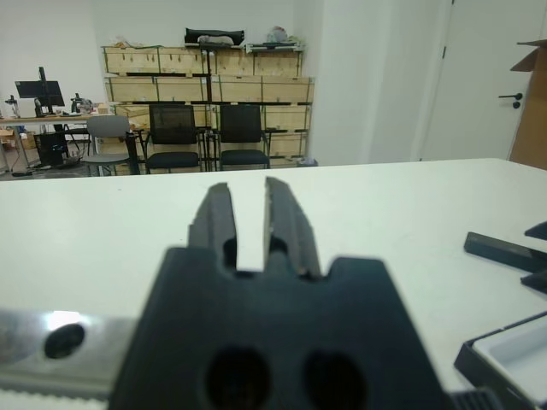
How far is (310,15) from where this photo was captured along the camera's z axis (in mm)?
2503

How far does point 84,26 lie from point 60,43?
13.36 inches

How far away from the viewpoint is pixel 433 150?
2.232 m

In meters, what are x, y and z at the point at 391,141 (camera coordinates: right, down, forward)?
(1.277, -0.637, 2.453)

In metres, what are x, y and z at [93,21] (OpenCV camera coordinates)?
(-1.878, -2.079, 2.765)

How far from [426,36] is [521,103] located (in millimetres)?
993

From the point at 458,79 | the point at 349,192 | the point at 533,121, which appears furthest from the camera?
the point at 458,79

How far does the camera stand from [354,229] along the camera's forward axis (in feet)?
1.173

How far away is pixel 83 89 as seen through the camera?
118.70 inches

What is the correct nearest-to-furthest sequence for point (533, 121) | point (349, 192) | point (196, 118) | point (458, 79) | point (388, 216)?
point (388, 216), point (349, 192), point (533, 121), point (458, 79), point (196, 118)

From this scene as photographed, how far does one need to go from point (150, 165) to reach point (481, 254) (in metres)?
2.282

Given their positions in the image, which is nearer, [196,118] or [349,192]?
[349,192]

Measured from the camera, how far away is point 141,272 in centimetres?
27.0

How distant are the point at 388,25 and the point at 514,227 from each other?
8.314 ft

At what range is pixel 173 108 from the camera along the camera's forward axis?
7.765 ft

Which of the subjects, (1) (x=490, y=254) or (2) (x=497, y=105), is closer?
(1) (x=490, y=254)

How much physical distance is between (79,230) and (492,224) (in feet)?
1.980

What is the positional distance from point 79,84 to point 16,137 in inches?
36.03

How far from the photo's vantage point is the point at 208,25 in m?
2.893

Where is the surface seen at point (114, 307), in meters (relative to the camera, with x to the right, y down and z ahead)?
(-0.131, 0.090, 0.224)

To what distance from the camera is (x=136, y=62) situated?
2.703 meters

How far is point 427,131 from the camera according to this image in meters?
2.289

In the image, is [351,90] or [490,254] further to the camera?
[351,90]
